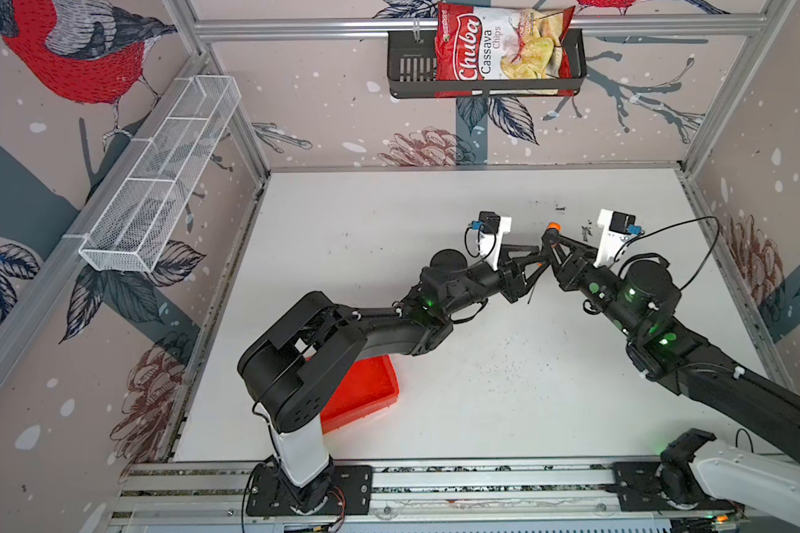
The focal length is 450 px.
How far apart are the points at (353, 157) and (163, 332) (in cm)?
60.7
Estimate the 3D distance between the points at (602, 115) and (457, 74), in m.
0.462
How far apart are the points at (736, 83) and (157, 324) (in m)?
1.348
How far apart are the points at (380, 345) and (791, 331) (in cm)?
85.7
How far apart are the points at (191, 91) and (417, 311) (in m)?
0.656
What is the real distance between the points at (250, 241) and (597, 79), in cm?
92.7
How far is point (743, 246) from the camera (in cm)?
105.5
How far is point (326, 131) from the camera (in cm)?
118.0
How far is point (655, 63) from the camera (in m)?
1.047
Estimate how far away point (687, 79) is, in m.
1.075
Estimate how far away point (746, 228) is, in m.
1.041
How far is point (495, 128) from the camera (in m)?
1.192
